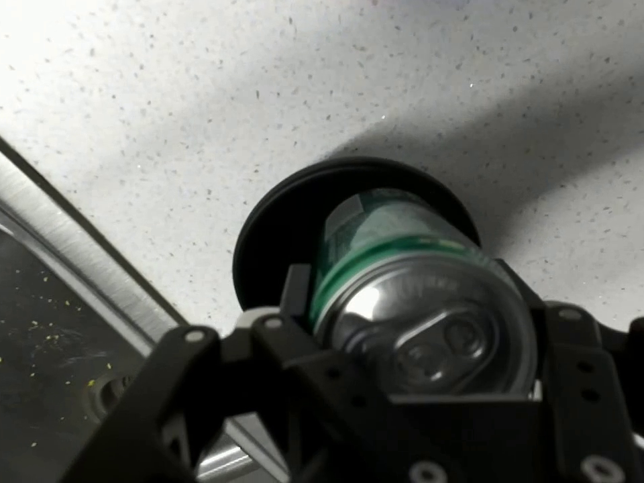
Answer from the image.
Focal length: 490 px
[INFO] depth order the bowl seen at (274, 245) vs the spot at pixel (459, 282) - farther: The bowl seen at (274, 245)
